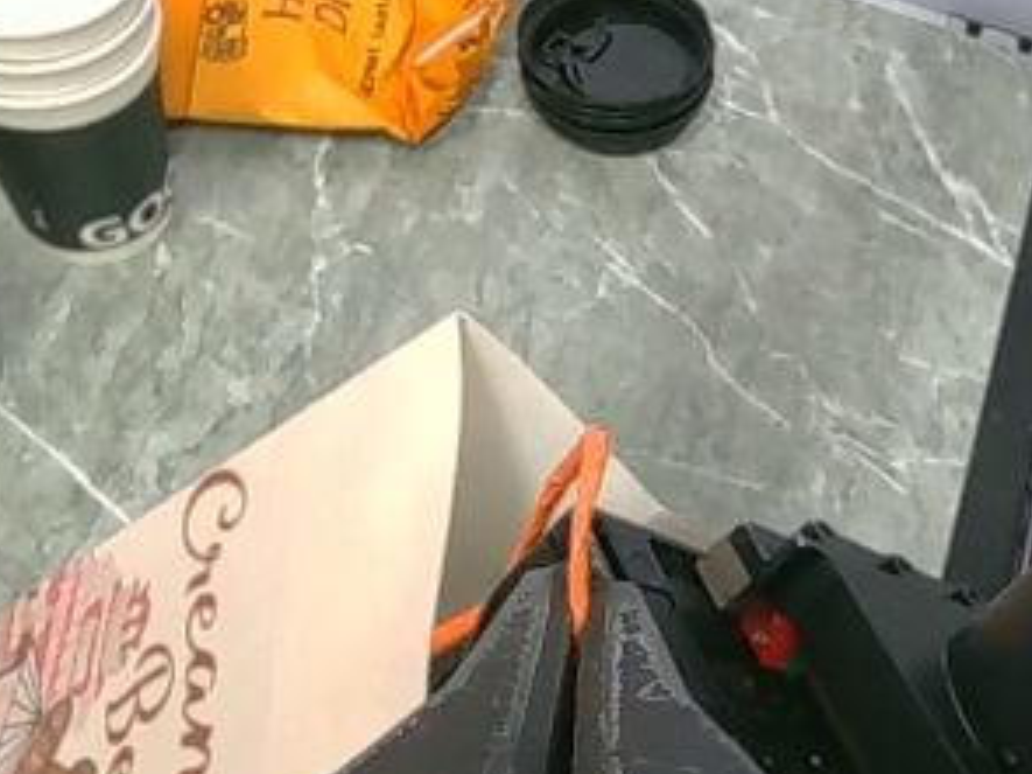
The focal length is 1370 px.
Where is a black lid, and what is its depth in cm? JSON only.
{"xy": [620, 50], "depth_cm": 65.0}
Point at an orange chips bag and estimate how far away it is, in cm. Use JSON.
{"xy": [323, 5], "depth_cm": 63.2}
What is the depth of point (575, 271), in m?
0.610
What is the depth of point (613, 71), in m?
0.642
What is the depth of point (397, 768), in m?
0.091
